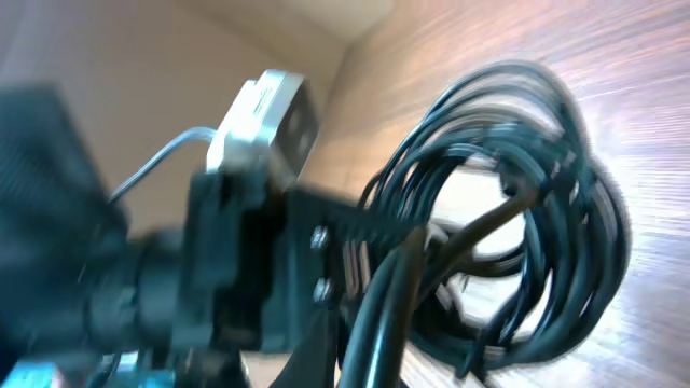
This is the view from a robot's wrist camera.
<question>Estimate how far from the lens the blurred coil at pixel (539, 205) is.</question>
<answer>12.3 cm.</answer>
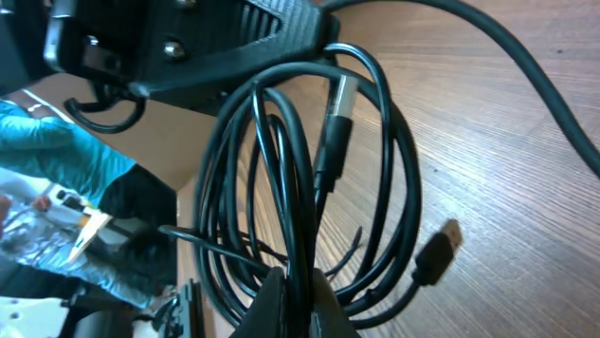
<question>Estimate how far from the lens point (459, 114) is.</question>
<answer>32.6 cm.</answer>
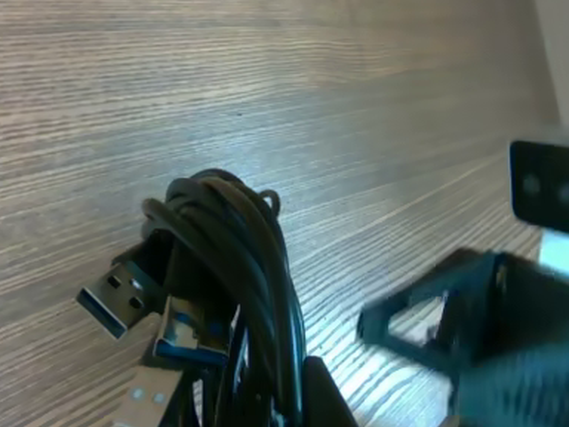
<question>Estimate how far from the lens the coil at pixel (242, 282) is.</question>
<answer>8.9 cm.</answer>
